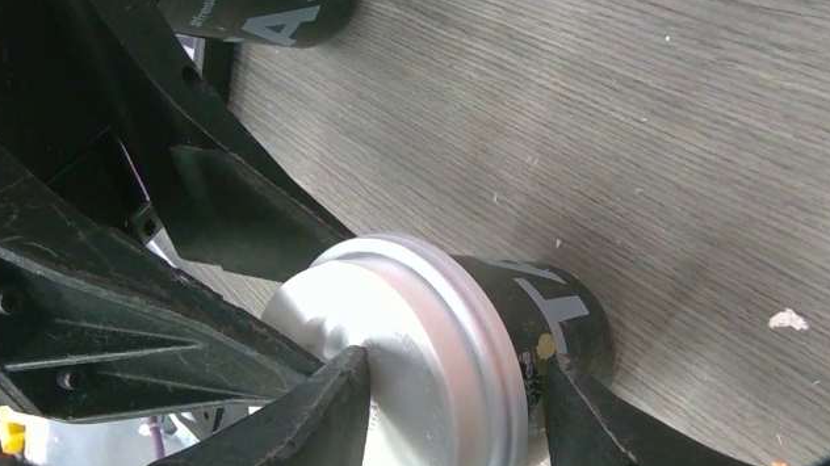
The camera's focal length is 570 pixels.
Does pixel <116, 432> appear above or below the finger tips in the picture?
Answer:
In the picture, pixel <116, 432> is below the finger tips.
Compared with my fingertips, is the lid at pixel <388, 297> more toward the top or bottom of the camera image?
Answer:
The lid at pixel <388, 297> is nearer the top of the camera image than the fingertips.
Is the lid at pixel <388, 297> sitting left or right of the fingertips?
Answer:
Hmm, left.
